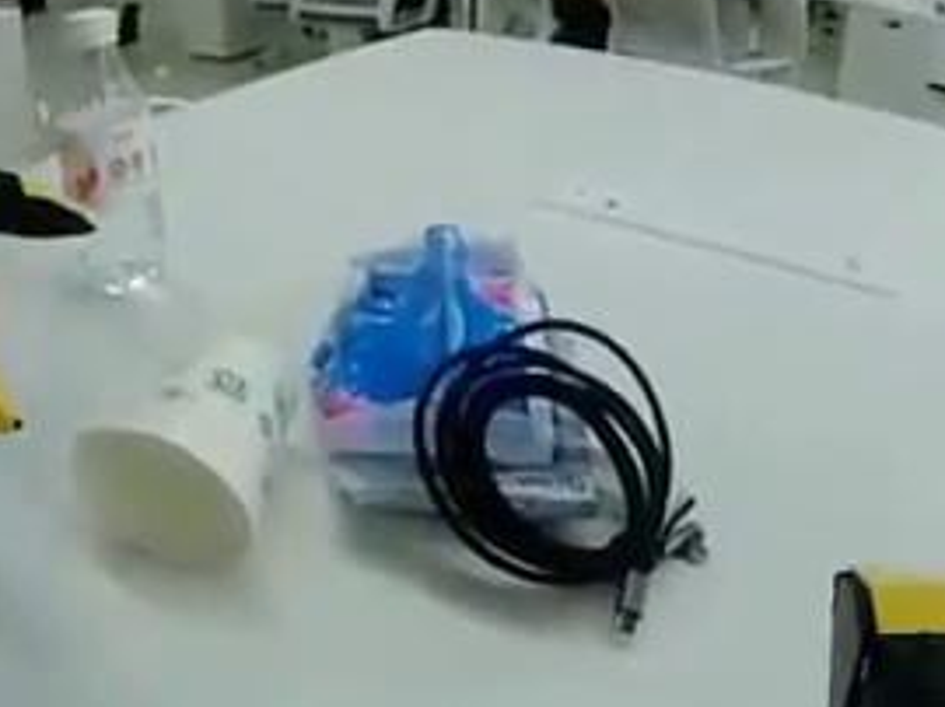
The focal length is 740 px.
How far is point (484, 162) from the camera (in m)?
0.653
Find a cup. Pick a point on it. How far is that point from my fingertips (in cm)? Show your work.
Where the fingertips would meet: at (461, 568), depth ≈ 12.8 cm
Cup: at (169, 474), depth ≈ 25.0 cm
Forward = object depth − fingertip depth = 25.0 − 12.8 = 12.2 cm
Right of the fingertips ≈ -9.4 cm
Down from the fingertips ≈ 1.9 cm
Straight-line distance = √(forward² + right² + down²) = √(12.2² + (-9.4)² + 1.9²) = 15.5 cm
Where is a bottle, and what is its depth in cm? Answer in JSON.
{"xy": [110, 155], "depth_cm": 40.8}
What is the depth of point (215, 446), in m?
0.252
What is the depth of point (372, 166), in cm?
64.7
